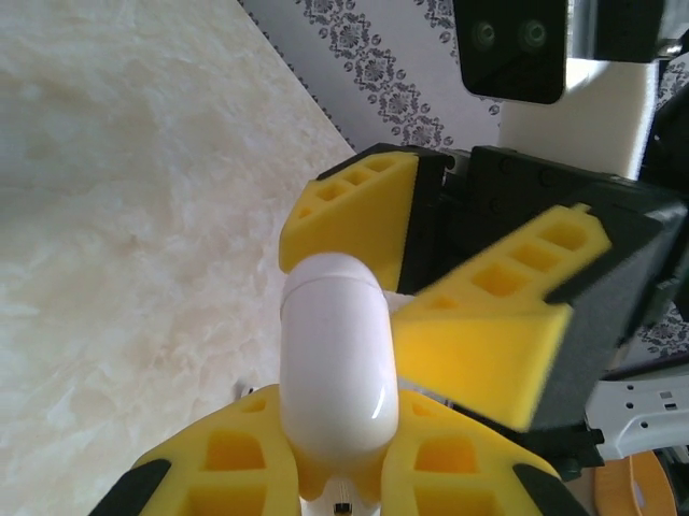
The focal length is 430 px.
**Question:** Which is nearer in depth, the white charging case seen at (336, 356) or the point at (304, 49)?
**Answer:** white charging case seen at (336, 356)

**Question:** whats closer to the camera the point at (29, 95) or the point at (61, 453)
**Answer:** point at (61, 453)

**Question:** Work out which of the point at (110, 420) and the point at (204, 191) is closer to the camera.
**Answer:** point at (110, 420)

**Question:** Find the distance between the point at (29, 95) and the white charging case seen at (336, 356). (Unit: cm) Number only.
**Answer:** 35.1

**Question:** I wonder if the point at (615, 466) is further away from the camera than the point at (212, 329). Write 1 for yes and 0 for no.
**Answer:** 1

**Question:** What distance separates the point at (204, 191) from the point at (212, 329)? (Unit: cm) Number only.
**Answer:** 13.0

